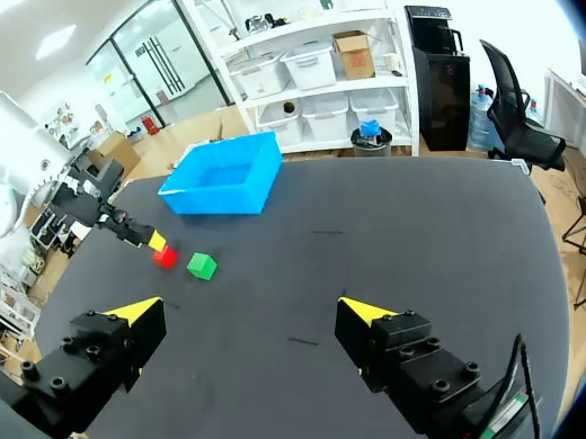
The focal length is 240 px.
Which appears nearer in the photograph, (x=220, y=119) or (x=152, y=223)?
(x=152, y=223)

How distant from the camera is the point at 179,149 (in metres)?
2.584

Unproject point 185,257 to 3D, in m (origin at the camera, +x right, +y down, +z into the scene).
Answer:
(-0.192, 0.069, 0.396)

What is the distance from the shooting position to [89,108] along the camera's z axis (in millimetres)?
3071

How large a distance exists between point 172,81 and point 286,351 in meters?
4.146

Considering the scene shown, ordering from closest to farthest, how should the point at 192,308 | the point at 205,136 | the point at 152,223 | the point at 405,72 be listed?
the point at 192,308 → the point at 152,223 → the point at 405,72 → the point at 205,136

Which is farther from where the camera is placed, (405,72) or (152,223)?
(405,72)

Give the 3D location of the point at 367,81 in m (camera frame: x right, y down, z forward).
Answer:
(0.444, -0.762, 1.129)

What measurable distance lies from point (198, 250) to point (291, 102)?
1.257 meters

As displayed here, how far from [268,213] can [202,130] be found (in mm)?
2859

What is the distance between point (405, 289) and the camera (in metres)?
0.257

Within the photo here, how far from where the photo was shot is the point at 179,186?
48.9 cm

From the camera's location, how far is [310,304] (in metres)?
0.282

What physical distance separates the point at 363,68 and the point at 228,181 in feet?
3.622

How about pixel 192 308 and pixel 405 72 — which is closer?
pixel 192 308

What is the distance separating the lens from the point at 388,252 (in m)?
0.298

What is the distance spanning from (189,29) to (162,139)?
5.866ft

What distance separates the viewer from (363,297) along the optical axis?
26.9 centimetres

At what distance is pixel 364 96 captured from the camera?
1.392 meters

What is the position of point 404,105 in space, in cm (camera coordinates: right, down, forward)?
(80.7, -79.0, 141.2)

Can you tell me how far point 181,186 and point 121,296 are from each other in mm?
282

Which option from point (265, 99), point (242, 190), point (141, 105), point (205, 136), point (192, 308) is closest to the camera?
point (192, 308)

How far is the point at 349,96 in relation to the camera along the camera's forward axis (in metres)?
1.415
